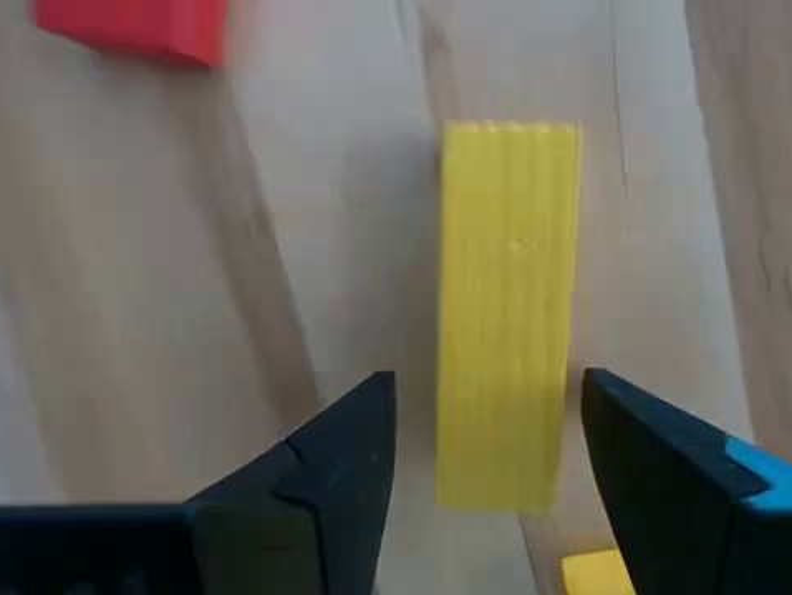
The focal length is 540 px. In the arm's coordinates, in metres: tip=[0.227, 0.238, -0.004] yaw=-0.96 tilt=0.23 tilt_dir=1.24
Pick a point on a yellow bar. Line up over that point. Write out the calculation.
Yellow bar: pixel (509, 299)
Where the gripper would land: (495, 391)
Offset right in the picture ≈ 0.003 m
Offset up in the picture ≈ 0.021 m
Picture right, in the arm's axes = (cos(yaw), sin(yaw)) = (cos(-0.96), sin(-0.96)) = (0.574, -0.819)
Picture up, in the arm's axes = (-sin(yaw), cos(yaw)) = (0.819, 0.574)
Move = offset right × picture right + offset up × picture up = 0.003 × (0.574, -0.819) + 0.021 × (0.819, 0.574) = (0.019, 0.010) m
Goal = tip + move = (0.227, 0.238) + (0.019, 0.010) = (0.246, 0.248) m
Distance to move = √(0.019² + 0.010²) = 0.021 m
Already lined up (within 0.02 m)? 0.021 ≥ 0.02, so no
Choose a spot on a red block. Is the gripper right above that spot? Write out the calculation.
Red block: pixel (130, 32)
Where the gripper would land: (495, 391)
Offset right in the picture ≈ -0.065 m
Offset up in the picture ≈ 0.068 m
Picture right, in the arm's axes = (cos(yaw), sin(yaw)) = (cos(-0.96), sin(-0.96)) = (0.574, -0.819)
Picture up, in the arm's axes = (-sin(yaw), cos(yaw)) = (0.819, 0.574)
Move = offset right × picture right + offset up × picture up = -0.065 × (0.574, -0.819) + 0.068 × (0.819, 0.574) = (0.018, 0.092) m
Goal = tip + move = (0.227, 0.238) + (0.018, 0.092) = (0.245, 0.330) m
Distance to move = √(0.018² + 0.092²) = 0.094 m
Lined up (within 0.02 m)? 0.094 ≥ 0.02, so no
